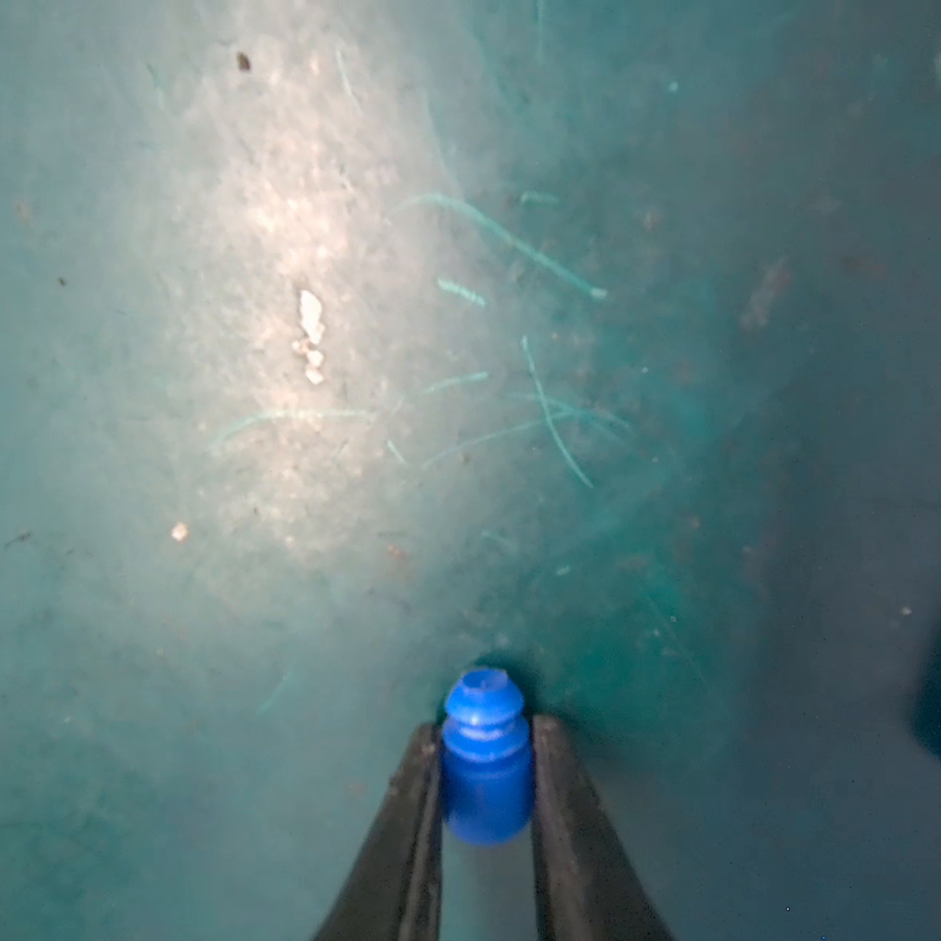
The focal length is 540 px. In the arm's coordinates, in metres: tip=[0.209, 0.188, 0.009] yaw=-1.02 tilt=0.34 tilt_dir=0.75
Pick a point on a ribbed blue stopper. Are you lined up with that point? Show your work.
Ribbed blue stopper: pixel (485, 781)
Spot straight below the gripper: (478, 760)
Error right in the picture ≈ 0.001 m
Error up in the picture ≈ 0.004 m
Picture right, in the arm's axes = (cos(yaw), sin(yaw)) = (cos(-1.02), sin(-1.02)) = (0.523, -0.852)
Picture up, in the arm's axes = (-sin(yaw), cos(yaw)) = (0.852, 0.523)
Move = error right * picture right + error up * picture up = 0.001 * (0.523, -0.852) + 0.004 * (0.852, 0.523) = (0.004, 0.001) m
Target = tip + move = (0.209, 0.188) + (0.004, 0.001) = (0.213, 0.189) m
Length of the move = sqrt(0.004^2 + 0.001^2) = 0.004 m
Lined up (within 0.02 m)? 0.004 < 0.02, so yes
